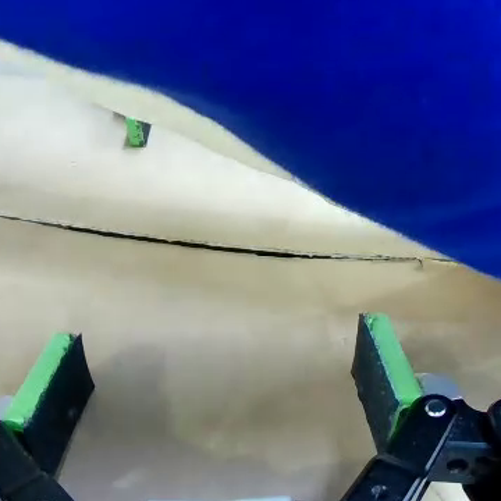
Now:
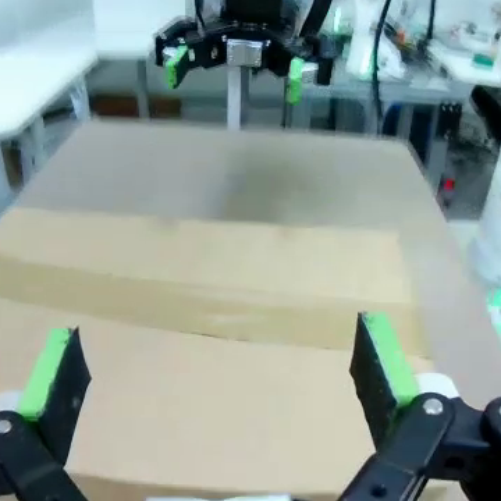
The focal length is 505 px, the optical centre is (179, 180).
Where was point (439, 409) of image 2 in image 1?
on the gripper
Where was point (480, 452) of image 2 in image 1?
on the gripper
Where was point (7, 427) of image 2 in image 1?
on the gripper
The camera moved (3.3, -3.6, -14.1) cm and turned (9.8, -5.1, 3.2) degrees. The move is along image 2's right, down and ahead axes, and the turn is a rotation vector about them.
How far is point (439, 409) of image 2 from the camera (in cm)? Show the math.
Match in image 1: it moves with the camera, so can't triangulate
Depth by eye: about 8.7 cm
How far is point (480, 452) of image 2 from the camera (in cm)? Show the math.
Match in image 1: it moves with the camera, so can't triangulate
Depth by eye: about 8.2 cm
